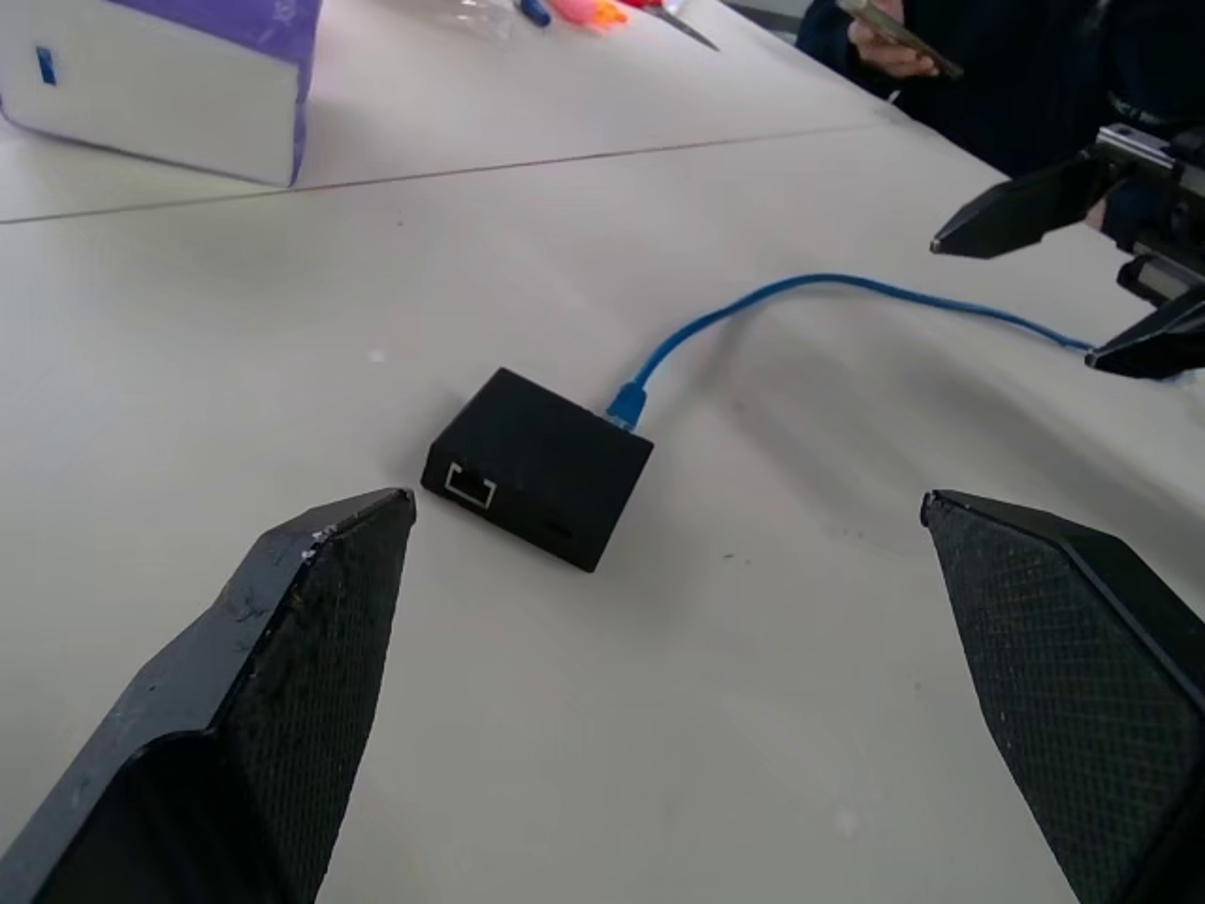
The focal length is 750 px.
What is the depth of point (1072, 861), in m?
0.070
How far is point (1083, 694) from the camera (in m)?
0.069
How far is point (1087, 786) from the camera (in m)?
0.068
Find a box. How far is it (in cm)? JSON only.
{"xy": [539, 469], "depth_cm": 20.7}
